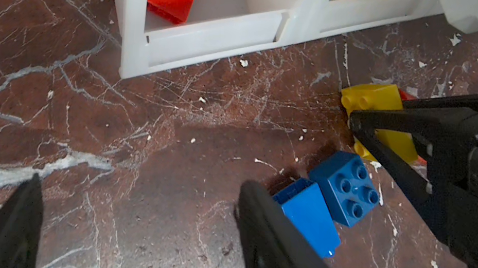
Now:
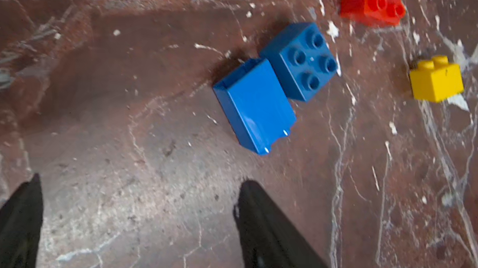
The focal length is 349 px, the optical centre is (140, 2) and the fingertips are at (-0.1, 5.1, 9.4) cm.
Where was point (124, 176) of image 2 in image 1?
out of view
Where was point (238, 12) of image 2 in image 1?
[292, 135]
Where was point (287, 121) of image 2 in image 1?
[332, 242]
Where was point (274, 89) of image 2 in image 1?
[321, 210]
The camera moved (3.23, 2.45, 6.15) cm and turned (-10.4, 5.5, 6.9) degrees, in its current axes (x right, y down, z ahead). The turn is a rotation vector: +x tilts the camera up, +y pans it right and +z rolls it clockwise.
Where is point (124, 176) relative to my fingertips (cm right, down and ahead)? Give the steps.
In image 1: out of view, so can't triangulate
Depth by eye ≈ 18.0 cm
Right of the camera ≈ -0.8 cm
Down from the camera ≈ 8.4 cm
Offset = (right, down, depth) − fingertips = (-0.8, 8.4, 18.0) − (-0.1, 5.1, 9.4) = (-0.7, 3.3, 8.6) cm
Is that point where the fingertips would close? no
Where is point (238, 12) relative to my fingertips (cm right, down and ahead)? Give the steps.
In image 1: (292, 135)
Lens distortion: small, but non-square pixels can throw off triangulation
Depth by eye ≈ 21.2 cm
Right of the camera = (x − centre x) × depth ÷ focal length = (238 − 140) × 21.2 ÷ 349 = 6.0 cm
Down from the camera = (y − centre y) × depth ÷ focal length = (12 − 2) × 21.2 ÷ 349 = 0.6 cm
Offset = (right, down, depth) − fingertips = (6.0, 0.6, 21.2) − (-0.1, 5.1, 9.4) = (6.1, -4.5, 11.8) cm
Is that point where the fingertips would close? no
